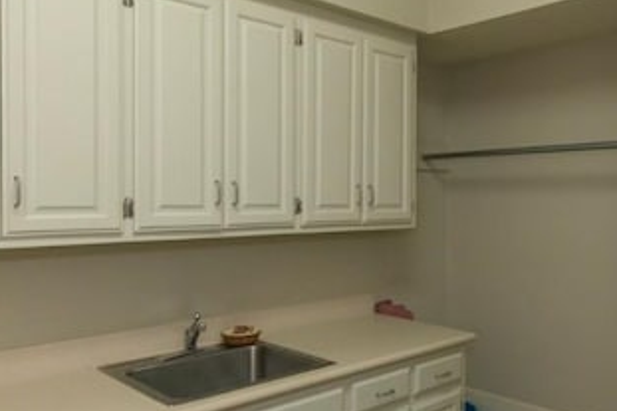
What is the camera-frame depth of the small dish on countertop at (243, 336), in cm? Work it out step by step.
Edge pixels: (220, 336), (261, 334)
Physical size across the view ≈ 16.5 cm
Size in the image = √((261 − 220)² + (336 − 334)²) = 41 px
Focal length ≈ 600 px
Depth = focal length × physical size ÷ size in the image = 600 × 16.5 ÷ 41 = 241.5 cm
